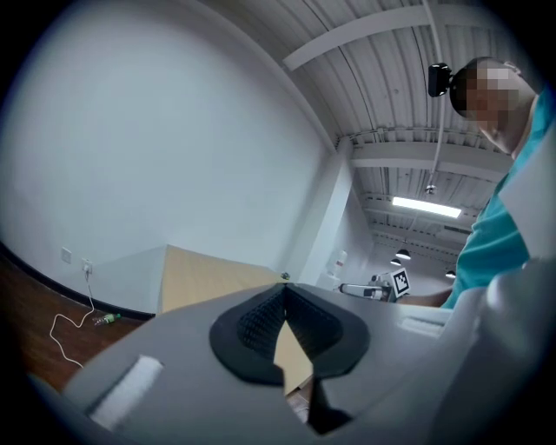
Question: In terms of distance from the camera, does the spot at (265,118) exceed the spot at (331,184)? Yes or no?
Answer: No

Question: Could you estimate how far the spot at (269,132) is from the camera, in cm? Roughly is fine. Write numbers in words.
Answer: One hundred four centimetres

Question: the depth at the spot at (302,229), in cm? Roughly is fine. Write numbers in words.
Answer: One hundred sixty-one centimetres

Question: Along the camera's viewing axis, how much farther is the spot at (320,140) than the spot at (220,140), in cm? Roughly is fine. Write numbers in words.
Answer: Seventy-five centimetres

Question: Tell me the distance between the camera and the spot at (188,121). Measure in cm. Roughly is fine. Write numbers in words.
Answer: Sixty-two centimetres

